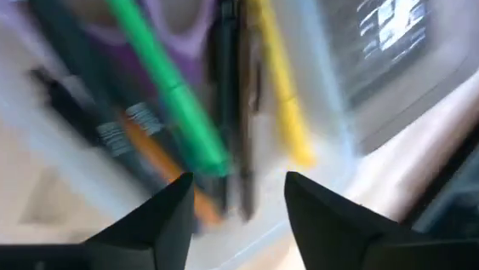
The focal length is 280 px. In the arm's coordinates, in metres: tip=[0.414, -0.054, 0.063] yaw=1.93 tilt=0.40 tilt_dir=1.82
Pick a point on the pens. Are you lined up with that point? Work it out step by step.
Pens: at (169, 89)
Spot straight below the gripper: (204, 141)
Gap right in the picture: about -0.017 m
Gap up in the picture: about 0.030 m
Picture right, in the arm's axes = (cos(yaw), sin(yaw)) = (cos(1.93), sin(1.93)) = (-0.352, 0.936)
Picture up, in the arm's axes = (-sin(yaw), cos(yaw)) = (-0.936, -0.352)
Move = gap right * picture right + gap up * picture up = -0.017 * (-0.352, 0.936) + 0.030 * (-0.936, -0.352) = (-0.022, -0.026) m
Goal = tip + move = (0.414, -0.054) + (-0.022, -0.026) = (0.392, -0.080) m
Distance to move = sqrt((-0.022)^2 + (-0.026)^2) = 0.034 m
Lined up (within 0.02 m)? 0.034 >= 0.02, so no
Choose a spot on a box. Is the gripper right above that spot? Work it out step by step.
Box: at (322, 116)
Spot straight below the gripper: (204, 141)
Gap right in the picture: about 0.091 m
Gap up in the picture: about 0.001 m
Picture right, in the arm's axes = (cos(yaw), sin(yaw)) = (cos(1.93), sin(1.93)) = (-0.352, 0.936)
Picture up, in the arm's axes = (-sin(yaw), cos(yaw)) = (-0.936, -0.352)
Move = gap right * picture right + gap up * picture up = 0.091 * (-0.352, 0.936) + 0.001 * (-0.936, -0.352) = (-0.033, 0.085) m
Goal = tip + move = (0.414, -0.054) + (-0.033, 0.085) = (0.381, 0.031) m
Distance to move = sqrt((-0.033)^2 + 0.085^2) = 0.091 m
Lined up (within 0.02 m)? 0.091 >= 0.02, so no
